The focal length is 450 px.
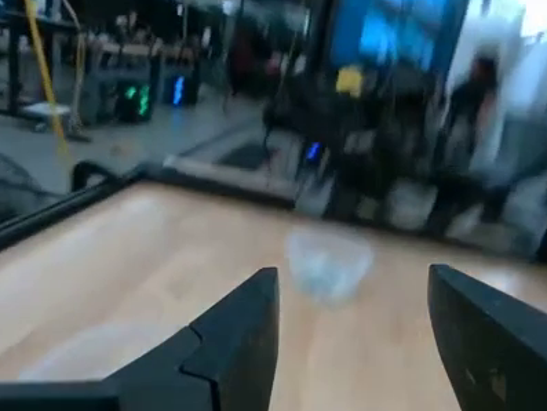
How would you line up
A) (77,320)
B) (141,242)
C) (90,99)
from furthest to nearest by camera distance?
(90,99), (141,242), (77,320)

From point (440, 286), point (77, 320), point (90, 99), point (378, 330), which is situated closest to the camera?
point (440, 286)

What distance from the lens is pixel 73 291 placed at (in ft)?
1.519

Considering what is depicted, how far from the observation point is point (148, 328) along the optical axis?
1.391 ft

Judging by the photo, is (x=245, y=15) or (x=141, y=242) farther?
(x=245, y=15)

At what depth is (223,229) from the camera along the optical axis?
2.203 feet

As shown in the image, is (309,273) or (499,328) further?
(309,273)

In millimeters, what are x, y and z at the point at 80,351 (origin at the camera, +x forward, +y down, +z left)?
(382, 120, 159)

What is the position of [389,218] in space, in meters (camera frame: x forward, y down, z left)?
(0.781, 0.023, -0.206)

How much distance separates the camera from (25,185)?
1904 millimetres

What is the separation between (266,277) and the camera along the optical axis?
99 millimetres

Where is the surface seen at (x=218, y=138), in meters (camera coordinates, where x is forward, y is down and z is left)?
(4.037, -0.598, 0.485)

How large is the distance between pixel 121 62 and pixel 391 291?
435.7 cm

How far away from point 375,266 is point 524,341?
0.584 metres

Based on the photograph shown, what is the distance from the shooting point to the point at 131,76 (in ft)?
14.540

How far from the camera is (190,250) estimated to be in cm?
59.0

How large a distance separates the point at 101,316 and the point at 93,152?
3.218 m

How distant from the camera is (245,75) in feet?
14.950

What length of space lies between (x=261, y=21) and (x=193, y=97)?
1.045 meters

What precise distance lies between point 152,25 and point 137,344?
462.6 centimetres

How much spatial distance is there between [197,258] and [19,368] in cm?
24.6

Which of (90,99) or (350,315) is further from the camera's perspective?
(90,99)

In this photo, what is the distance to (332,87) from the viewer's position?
767 millimetres
